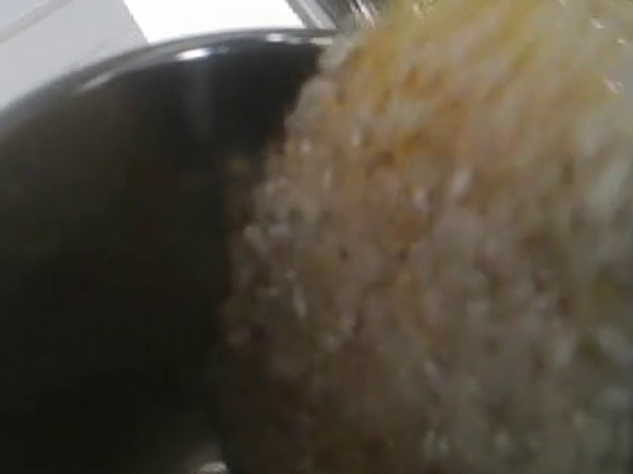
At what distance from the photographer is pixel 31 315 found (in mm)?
107

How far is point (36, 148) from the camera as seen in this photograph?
0.100 meters

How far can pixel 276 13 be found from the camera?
30.1 cm

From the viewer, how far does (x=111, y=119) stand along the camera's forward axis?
0.104 m

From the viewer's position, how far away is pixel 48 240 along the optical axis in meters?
0.106
